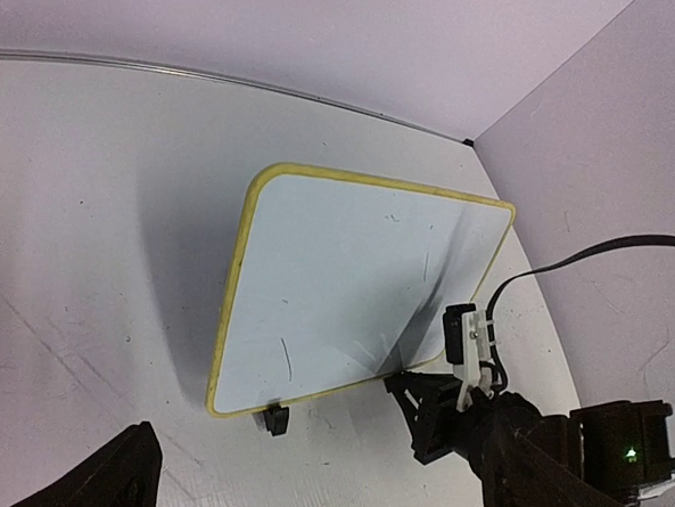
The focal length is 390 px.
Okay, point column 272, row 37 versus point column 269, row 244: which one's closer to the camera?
point column 269, row 244
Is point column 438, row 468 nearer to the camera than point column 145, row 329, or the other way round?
point column 145, row 329
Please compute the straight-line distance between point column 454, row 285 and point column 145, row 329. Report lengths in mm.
302
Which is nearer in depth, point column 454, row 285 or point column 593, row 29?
point column 454, row 285
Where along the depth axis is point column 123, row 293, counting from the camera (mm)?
317
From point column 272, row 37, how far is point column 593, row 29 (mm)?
690
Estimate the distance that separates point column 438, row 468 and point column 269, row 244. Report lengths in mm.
363
